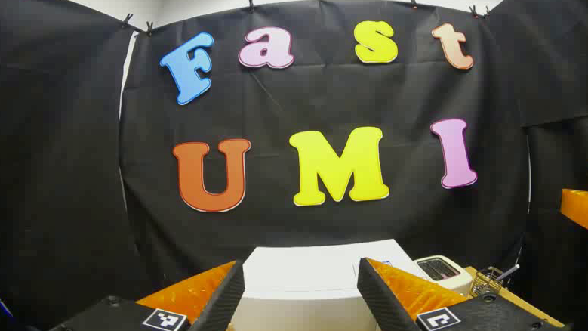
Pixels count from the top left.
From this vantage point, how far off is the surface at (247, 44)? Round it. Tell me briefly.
Estimated at 34 in.
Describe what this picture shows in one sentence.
A gripper with dark fingers and orange parts points toward a white boxy object in front of a black curtain decorated with colorful letters.
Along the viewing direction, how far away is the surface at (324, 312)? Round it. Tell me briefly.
Somewhere near 14 in.
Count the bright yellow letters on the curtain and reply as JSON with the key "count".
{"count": 2}
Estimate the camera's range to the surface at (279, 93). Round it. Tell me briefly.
Close to 33 in.
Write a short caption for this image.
Gripper facing a letter-covered black curtain
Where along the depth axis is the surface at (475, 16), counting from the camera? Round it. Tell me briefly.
Approximately 28 in.
